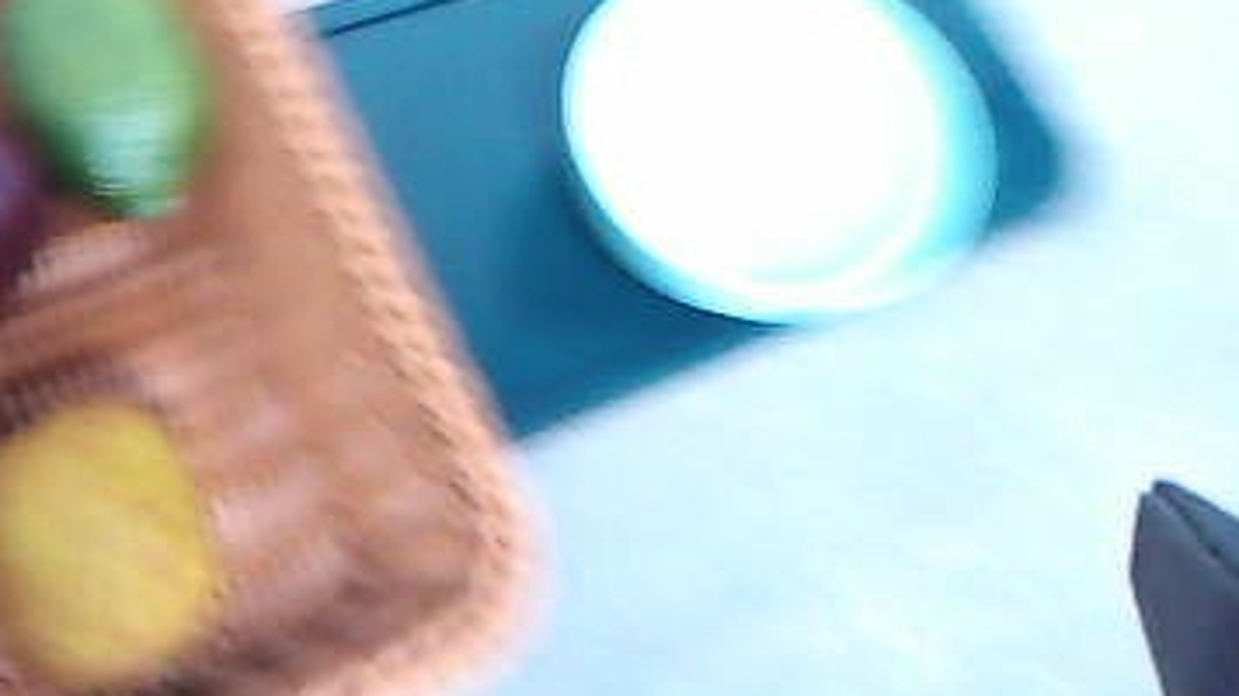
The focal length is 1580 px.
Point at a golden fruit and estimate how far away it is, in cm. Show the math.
Position in the image: (95, 541)
Edges: (48, 417), (142, 682)
Apparent size = √((142 − 48)² + (682 − 417)²) = 281 px
Actual size ≈ 6.9 cm
Distance from the camera = focal length × actual size / apparent size = 1580 × 6.9 / 281 = 38.8 cm
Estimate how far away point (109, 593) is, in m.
0.381
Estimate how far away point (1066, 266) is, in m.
0.551
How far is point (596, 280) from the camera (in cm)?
50.8
